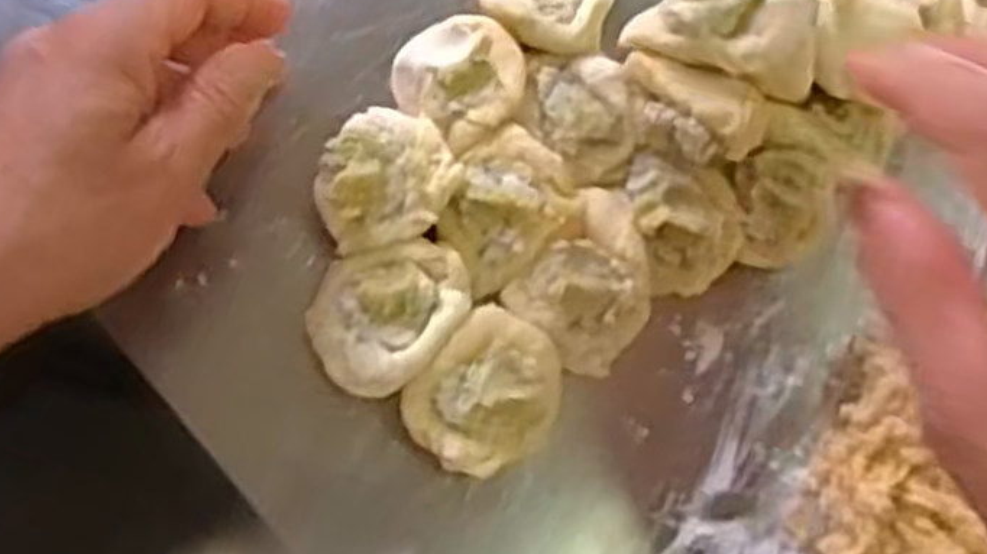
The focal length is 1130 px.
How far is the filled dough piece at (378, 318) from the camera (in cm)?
39.0
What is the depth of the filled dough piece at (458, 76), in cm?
41.5
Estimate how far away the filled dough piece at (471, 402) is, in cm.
38.1
